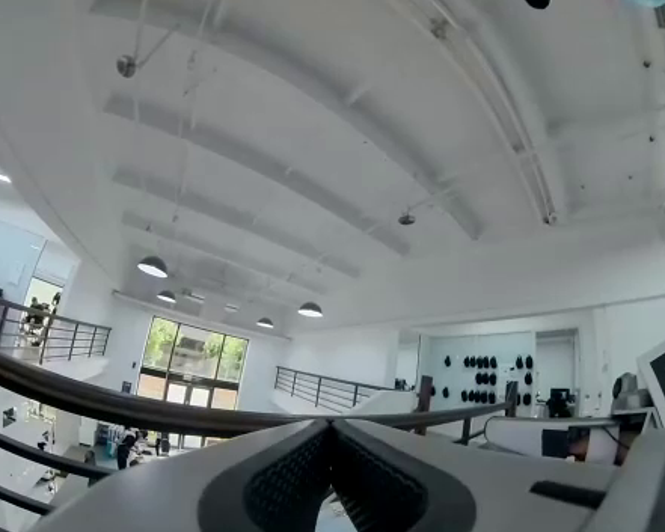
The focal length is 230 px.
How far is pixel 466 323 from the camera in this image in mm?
3609

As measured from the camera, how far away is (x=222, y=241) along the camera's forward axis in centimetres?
534.9

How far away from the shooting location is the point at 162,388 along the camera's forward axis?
5.755 m

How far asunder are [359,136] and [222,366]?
776.1 centimetres

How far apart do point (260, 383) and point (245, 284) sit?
3.498 meters

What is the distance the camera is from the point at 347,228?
463.0 cm

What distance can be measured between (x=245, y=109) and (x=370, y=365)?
217.27 inches

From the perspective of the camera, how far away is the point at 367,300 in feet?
18.792

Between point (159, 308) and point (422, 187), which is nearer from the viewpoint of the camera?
point (422, 187)

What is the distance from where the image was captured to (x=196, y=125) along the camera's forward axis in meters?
2.813

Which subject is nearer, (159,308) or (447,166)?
(447,166)

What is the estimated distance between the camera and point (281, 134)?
2.949 metres

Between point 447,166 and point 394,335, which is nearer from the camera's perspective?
point 447,166

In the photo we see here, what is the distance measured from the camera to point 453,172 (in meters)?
2.905

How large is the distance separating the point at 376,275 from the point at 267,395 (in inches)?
220.95

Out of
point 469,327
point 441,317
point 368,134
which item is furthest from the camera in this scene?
point 469,327

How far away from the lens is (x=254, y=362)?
7157 millimetres

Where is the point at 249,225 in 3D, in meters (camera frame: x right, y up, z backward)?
(-1.758, 0.899, -4.774)

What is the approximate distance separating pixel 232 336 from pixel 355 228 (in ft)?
19.492

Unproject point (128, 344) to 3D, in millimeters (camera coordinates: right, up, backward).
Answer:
(-6382, -2161, -5429)

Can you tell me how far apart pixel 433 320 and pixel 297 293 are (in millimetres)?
4552

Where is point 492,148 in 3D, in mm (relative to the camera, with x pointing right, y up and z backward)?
(1926, 1523, -2395)

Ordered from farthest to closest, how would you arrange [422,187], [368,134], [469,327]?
[469,327] > [422,187] > [368,134]
